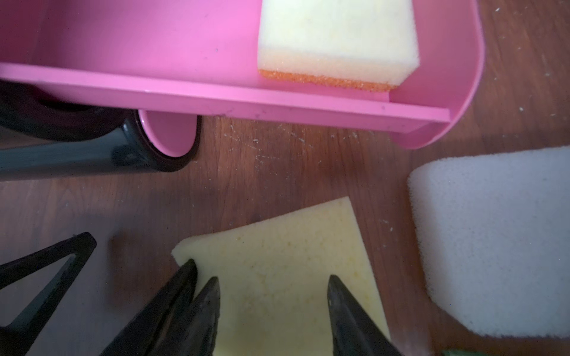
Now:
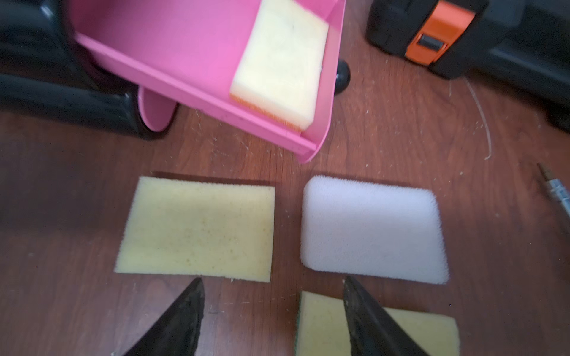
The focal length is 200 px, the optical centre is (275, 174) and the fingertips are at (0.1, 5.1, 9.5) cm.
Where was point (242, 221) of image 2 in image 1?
[314, 267]
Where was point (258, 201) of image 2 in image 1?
[328, 228]
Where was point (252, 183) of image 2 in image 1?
[314, 200]
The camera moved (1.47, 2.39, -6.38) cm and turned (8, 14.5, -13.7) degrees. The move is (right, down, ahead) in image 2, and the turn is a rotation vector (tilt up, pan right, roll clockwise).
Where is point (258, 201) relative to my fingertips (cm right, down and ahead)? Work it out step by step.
In image 1: (328, 228)
Lens distortion: small
Corrected for the turn = (328, 228) rotated by (-8, -14.5, 13.7) degrees = (260, 263)
Parallax in y = 263 - 201 = 62 px
Pixels from centre = 263 - 174 = 89 px
Depth = (focal length × move down - pixels from centre × move ahead) / parallax = (200 × 2.39 - 89 × (-6.38)) / 62 = (478 - (-567.82)) / 62 = 1045.82 / 62 = 16.9 cm
Right of the camera ≈ -1.4 cm
Down from the camera ≈ 2.1 cm
From the fingertips = (right, down, depth) - fingertips = (-1.4, 2.1, 16.9) - (0.1, 5.1, 9.5) = (-1.5, -3.0, 7.4) cm
Would the fingertips close on that exact spot? no
